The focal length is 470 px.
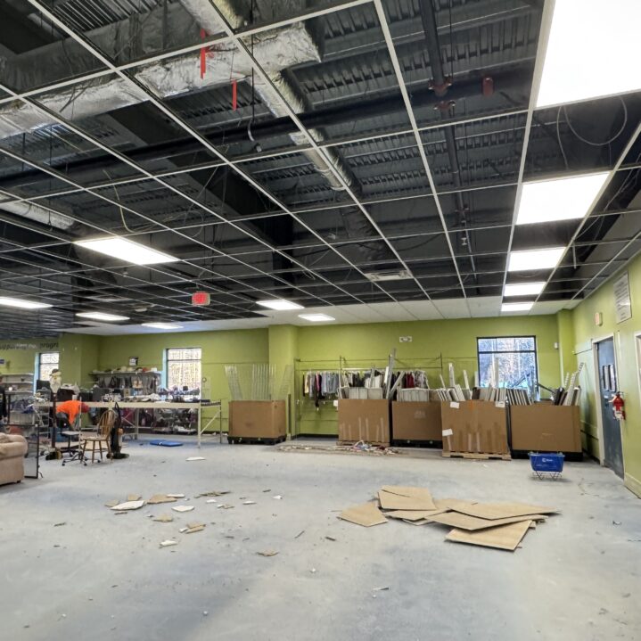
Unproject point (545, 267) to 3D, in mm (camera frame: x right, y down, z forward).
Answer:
(3011, -717, 6246)

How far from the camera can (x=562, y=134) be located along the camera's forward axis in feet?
12.0

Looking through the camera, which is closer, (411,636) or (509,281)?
(411,636)

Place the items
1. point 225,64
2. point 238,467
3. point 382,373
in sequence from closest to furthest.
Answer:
point 225,64 < point 238,467 < point 382,373

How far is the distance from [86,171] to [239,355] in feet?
32.4

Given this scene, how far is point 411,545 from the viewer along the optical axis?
13.8 ft

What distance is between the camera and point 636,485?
581 cm

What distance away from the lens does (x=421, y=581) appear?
135 inches

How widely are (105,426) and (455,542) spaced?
7.27 meters

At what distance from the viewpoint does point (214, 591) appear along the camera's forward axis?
3.27 metres

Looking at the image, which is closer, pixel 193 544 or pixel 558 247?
pixel 193 544

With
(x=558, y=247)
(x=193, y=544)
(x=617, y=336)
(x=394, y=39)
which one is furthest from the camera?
(x=617, y=336)

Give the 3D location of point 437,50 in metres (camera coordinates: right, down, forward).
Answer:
(0.59, -1.36, 2.34)

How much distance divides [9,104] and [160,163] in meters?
1.49

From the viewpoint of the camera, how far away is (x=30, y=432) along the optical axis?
7.60 meters

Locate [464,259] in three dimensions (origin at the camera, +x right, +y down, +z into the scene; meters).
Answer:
(2.02, -0.85, 6.57)

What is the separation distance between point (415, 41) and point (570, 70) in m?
0.89

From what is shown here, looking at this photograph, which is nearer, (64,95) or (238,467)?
(64,95)

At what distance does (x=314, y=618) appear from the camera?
2889mm

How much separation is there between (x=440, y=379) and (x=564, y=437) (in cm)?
318

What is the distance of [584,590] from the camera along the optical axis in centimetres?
326

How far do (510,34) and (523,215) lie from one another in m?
1.95

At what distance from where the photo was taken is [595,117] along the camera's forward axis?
3.39 meters
